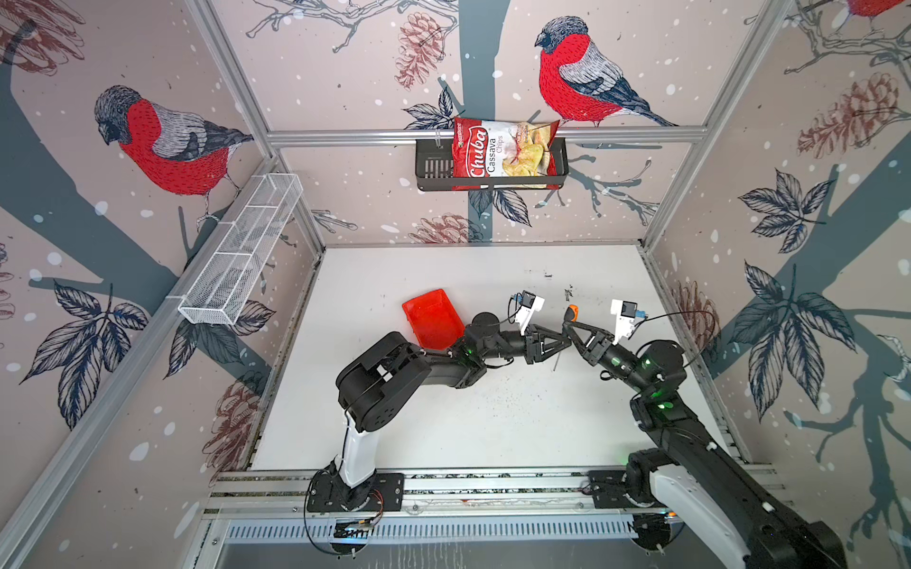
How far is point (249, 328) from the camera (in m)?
0.896
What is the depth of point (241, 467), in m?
0.825
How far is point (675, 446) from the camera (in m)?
0.562
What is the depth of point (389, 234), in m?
1.242
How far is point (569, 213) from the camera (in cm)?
119.6
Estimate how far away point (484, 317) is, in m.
0.696
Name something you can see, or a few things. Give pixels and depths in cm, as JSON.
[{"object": "white wire mesh shelf", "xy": [248, 235], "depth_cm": 82.7}]
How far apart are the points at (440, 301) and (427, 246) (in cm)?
28.9
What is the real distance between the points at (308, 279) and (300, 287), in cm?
4.2
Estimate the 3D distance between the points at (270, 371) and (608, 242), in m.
1.188
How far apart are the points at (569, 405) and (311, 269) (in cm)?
95.9
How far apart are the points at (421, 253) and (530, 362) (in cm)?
67.1
